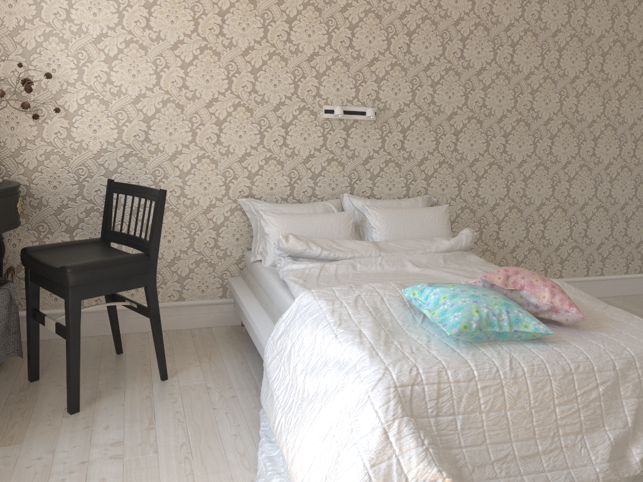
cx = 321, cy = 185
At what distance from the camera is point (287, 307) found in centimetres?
229

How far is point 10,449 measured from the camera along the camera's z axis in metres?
1.91

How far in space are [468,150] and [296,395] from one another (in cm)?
221

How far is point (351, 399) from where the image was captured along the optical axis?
4.96 ft

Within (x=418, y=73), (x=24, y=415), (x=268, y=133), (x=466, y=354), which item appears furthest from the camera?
(x=418, y=73)

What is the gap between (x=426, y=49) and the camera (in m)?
3.35

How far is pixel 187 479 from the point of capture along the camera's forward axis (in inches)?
70.5

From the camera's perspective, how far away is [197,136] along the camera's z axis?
2.97 m

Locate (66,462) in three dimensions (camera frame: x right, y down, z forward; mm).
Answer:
(-848, 925, 1846)

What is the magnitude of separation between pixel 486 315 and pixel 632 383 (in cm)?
48

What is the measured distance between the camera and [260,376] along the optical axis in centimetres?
253

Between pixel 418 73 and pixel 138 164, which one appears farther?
pixel 418 73

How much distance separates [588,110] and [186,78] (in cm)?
269

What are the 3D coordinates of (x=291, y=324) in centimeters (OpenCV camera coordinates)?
(-11, 50, 199)

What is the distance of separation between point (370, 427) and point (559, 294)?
89 centimetres

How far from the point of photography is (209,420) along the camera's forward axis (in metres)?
2.14

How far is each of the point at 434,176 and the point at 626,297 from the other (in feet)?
6.11

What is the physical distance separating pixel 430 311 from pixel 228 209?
1.55m

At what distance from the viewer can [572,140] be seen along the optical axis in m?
3.79

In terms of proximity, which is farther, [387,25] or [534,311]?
[387,25]

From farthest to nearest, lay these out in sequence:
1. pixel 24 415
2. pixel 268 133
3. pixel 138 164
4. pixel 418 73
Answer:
pixel 418 73
pixel 268 133
pixel 138 164
pixel 24 415

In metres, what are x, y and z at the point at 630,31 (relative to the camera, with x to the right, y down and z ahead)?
(2.14, -1.07, 3.84)

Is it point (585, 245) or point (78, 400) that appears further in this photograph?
point (585, 245)
